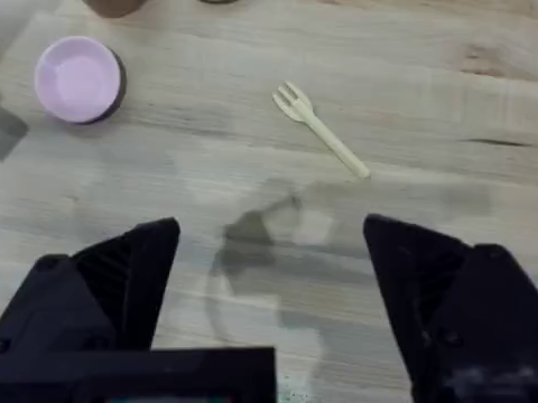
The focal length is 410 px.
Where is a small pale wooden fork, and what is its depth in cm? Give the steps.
Position in the image: (319, 128)
Edges: (278, 87), (368, 177)
Size in pixels = √((368 − 278)² + (177 − 87)²) = 127 px
Real size ≈ 11.4 cm
Distance from the camera = focal length × real size ÷ size in pixels = 410 × 11.4 ÷ 127 = 36.8 cm
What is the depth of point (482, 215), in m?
0.363
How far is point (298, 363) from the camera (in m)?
0.369
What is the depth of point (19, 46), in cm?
38.4
